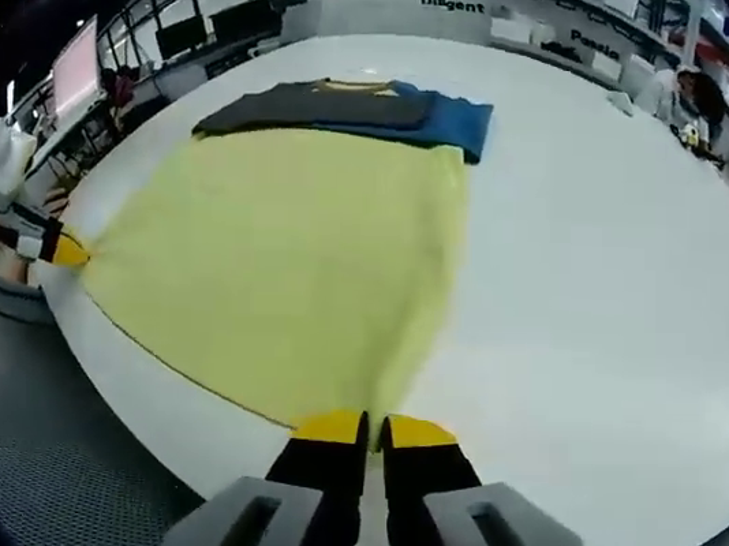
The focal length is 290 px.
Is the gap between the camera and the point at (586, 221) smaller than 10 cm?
No
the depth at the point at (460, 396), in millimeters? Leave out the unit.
121
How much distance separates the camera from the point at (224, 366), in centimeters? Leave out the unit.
13.4
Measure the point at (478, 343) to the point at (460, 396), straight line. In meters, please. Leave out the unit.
0.030
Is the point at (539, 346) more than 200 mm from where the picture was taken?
No
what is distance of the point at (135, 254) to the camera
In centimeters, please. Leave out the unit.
19.0
